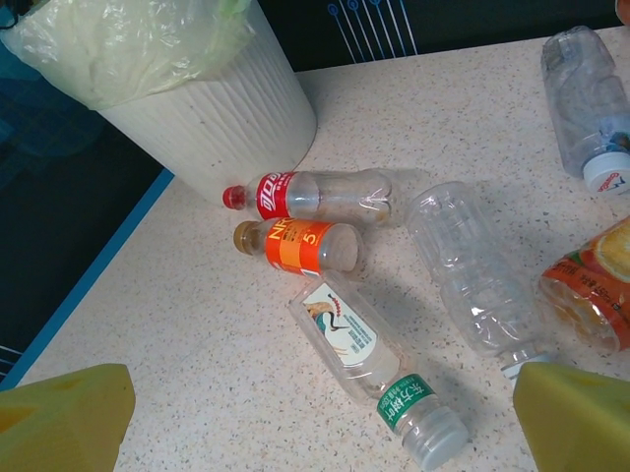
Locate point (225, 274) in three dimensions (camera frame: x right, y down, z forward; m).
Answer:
(-0.113, 0.044, 0.483)

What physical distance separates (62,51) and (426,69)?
1.402 feet

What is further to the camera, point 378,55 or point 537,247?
point 378,55

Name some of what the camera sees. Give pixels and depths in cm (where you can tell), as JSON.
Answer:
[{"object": "unlabelled clear bottle", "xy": [472, 270]}, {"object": "orange-label bottle", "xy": [300, 246], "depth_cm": 36.2}, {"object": "red-label bottle", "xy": [315, 195], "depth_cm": 40.8}, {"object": "green neck band", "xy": [404, 400]}]

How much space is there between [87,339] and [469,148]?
0.563 metres

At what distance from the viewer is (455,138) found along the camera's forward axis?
429 millimetres

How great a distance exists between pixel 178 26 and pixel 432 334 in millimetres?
354

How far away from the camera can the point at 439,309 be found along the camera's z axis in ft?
1.087

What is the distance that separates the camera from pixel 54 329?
0.619 metres

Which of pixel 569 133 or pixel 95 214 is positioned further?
pixel 95 214

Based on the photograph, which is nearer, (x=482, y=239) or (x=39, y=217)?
(x=482, y=239)

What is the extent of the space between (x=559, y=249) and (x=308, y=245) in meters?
0.209

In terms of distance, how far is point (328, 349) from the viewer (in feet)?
0.950

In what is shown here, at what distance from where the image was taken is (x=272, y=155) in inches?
19.85

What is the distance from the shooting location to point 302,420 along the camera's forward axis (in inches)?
13.00

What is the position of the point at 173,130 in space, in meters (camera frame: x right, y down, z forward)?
(-0.163, -0.125, 0.438)

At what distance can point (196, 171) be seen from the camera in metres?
0.498

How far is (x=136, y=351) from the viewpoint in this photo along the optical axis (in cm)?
48.1
